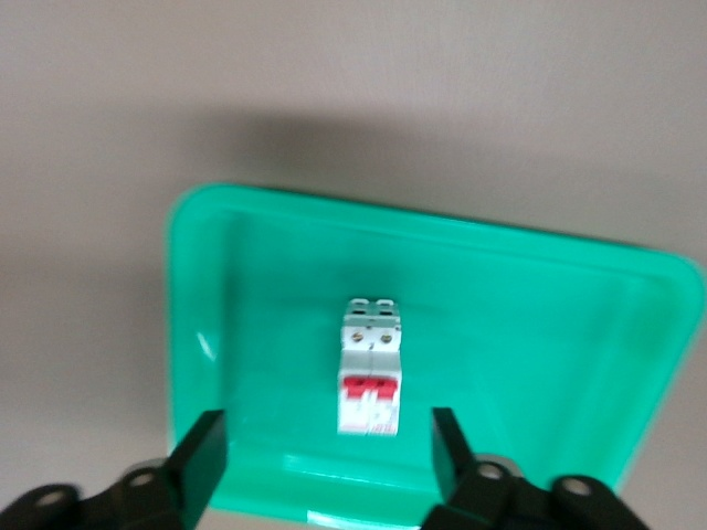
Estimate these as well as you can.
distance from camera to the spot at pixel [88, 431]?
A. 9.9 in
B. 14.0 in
B.
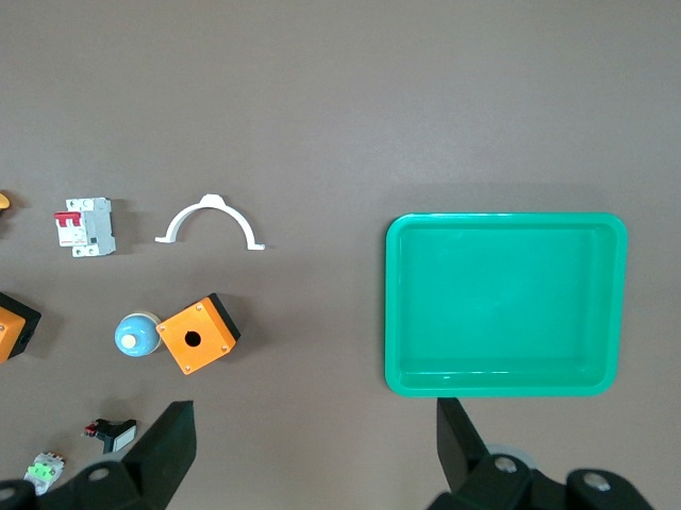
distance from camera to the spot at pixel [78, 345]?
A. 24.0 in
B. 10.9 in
A.
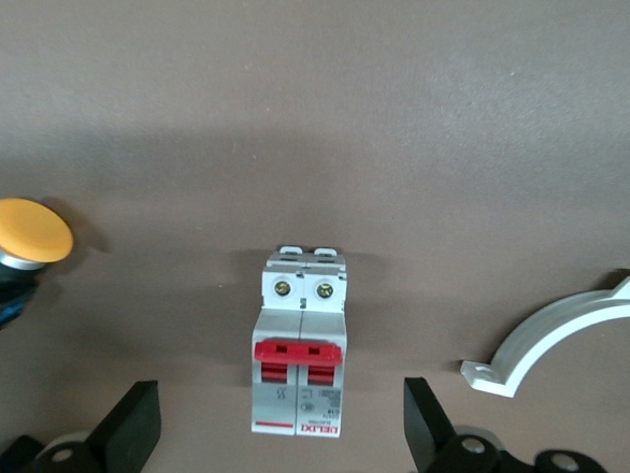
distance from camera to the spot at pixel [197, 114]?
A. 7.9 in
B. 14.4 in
A.
